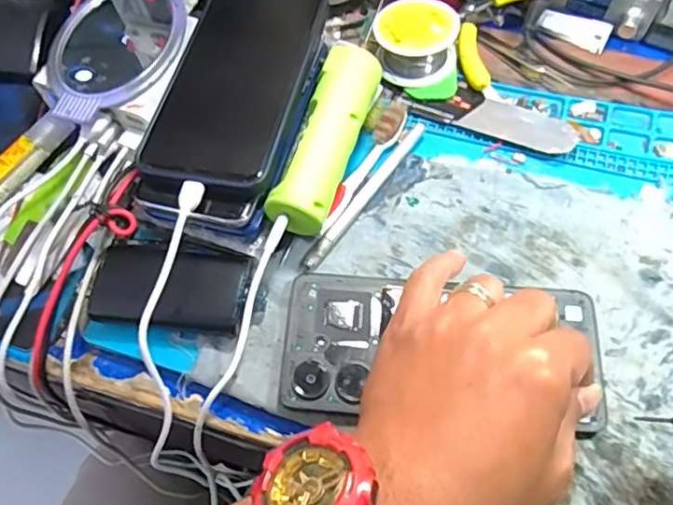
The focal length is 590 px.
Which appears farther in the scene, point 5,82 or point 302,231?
point 5,82

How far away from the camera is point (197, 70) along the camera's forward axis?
377 millimetres

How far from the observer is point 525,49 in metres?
0.421

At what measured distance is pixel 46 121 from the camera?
387 mm

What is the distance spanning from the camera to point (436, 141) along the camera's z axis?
38.5 cm

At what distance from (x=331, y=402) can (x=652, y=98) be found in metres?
0.295

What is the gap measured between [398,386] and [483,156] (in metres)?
0.188

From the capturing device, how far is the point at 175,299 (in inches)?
12.84

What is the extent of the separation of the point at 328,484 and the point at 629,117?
0.305 m

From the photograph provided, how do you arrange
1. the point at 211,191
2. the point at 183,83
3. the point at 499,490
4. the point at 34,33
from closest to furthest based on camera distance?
the point at 499,490
the point at 211,191
the point at 183,83
the point at 34,33

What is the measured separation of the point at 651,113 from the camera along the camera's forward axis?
38.1cm

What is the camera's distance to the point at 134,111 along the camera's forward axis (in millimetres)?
373

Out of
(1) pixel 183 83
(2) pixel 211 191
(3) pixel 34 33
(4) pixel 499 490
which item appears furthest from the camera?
(3) pixel 34 33

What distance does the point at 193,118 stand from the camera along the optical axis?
0.381 m

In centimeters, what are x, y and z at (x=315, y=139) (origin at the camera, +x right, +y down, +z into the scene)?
(-1.2, -6.5, 34.2)

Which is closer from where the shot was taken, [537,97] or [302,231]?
[302,231]

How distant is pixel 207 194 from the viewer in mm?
327

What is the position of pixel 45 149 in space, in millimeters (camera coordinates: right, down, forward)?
(-192, -68, 388)

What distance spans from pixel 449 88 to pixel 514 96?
1.77 inches

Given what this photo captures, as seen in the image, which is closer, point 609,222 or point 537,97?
point 609,222

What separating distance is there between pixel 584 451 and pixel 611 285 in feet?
0.316

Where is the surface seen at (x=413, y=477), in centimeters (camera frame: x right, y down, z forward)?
(3.0, 8.6, 22.6)

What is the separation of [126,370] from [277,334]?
9.1 cm
